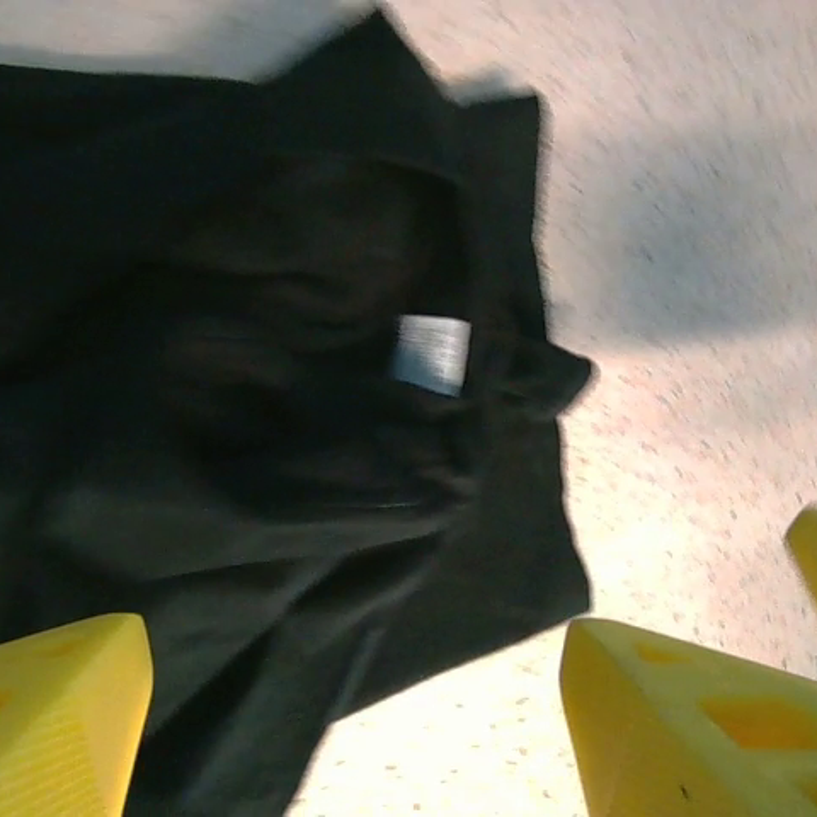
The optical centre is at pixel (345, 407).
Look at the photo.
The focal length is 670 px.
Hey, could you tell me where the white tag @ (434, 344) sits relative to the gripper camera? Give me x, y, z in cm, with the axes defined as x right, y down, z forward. (3.0, -2.1, 21.9)
